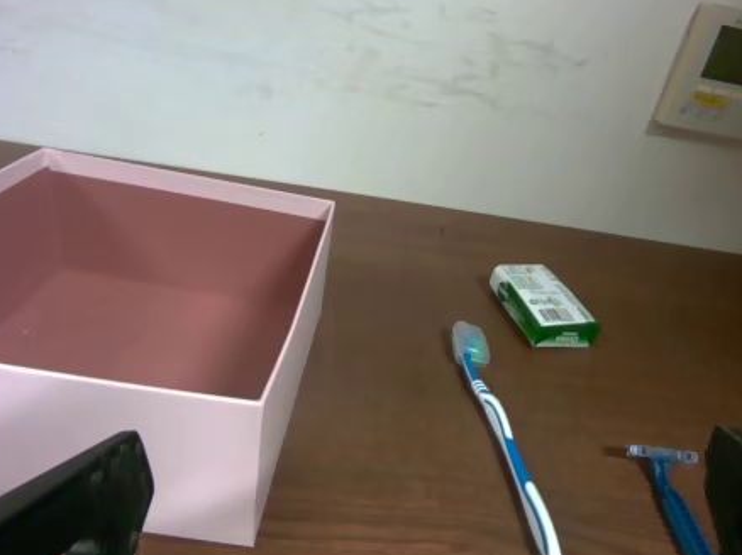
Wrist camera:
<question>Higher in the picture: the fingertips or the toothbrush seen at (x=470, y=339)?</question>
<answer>the toothbrush seen at (x=470, y=339)</answer>
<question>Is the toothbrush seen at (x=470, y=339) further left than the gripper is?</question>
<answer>no</answer>
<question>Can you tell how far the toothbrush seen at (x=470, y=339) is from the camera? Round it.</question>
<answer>approx. 0.40 m</answer>
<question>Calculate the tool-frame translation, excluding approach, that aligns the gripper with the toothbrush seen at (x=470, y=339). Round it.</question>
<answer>right 0.04 m, then down 0.15 m</answer>
